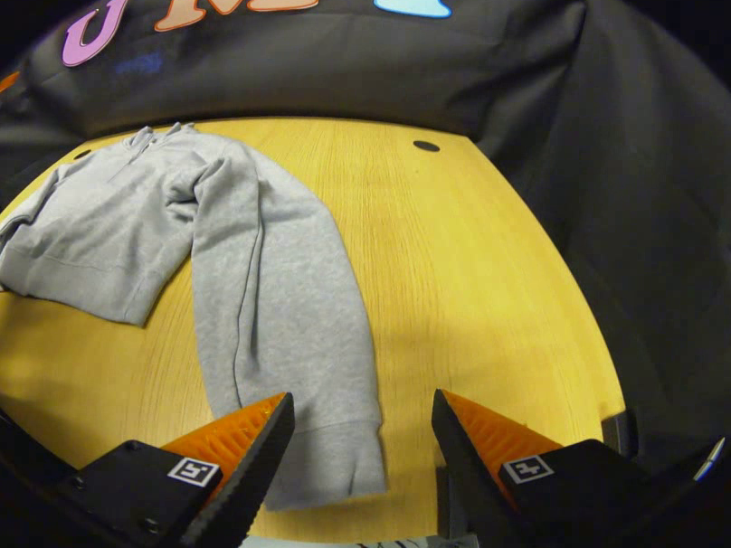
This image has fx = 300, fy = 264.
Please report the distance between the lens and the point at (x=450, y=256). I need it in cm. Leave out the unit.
29.4
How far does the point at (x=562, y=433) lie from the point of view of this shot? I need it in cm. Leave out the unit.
16.8
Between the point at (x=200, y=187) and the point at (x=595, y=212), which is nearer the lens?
point at (x=200, y=187)
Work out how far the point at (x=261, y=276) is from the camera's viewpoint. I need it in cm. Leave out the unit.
24.1
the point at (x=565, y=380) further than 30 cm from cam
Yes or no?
No
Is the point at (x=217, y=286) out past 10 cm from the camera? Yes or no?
Yes
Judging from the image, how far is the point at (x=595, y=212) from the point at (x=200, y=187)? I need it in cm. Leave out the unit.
77.9
